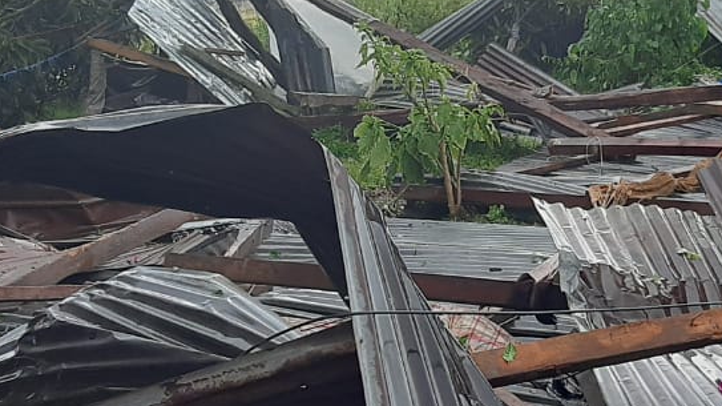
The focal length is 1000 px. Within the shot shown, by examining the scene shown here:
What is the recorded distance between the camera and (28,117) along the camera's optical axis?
12658mm

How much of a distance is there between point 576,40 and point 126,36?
626cm

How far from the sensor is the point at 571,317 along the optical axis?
4.30 meters

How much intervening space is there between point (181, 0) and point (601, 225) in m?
7.61

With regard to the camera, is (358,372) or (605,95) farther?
(605,95)

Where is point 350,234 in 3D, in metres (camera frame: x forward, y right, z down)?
(2.64, -0.02, 0.08)

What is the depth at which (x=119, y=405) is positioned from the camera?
3043 millimetres

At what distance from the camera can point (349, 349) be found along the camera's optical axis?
2670mm

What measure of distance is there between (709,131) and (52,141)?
265 inches

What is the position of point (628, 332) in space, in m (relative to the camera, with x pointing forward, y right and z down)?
(2.77, 0.76, 0.37)

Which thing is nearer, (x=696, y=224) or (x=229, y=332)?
(x=229, y=332)

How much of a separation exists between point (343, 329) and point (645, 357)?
834 mm

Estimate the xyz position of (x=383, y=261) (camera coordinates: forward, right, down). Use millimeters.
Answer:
(2652, 64, 152)

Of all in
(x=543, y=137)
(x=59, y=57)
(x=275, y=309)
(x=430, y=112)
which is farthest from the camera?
(x=59, y=57)

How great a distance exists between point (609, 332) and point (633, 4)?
9766mm

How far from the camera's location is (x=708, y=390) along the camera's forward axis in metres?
3.21

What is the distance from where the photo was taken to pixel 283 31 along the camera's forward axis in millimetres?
12643

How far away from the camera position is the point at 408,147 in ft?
24.2

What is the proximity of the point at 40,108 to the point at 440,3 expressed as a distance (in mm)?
7112

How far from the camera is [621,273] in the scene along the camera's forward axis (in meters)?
4.25

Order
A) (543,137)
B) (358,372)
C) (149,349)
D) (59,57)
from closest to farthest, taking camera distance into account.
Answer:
(358,372) → (149,349) → (543,137) → (59,57)

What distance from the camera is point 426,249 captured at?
5727 mm

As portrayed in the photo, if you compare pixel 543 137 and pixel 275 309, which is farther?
pixel 543 137
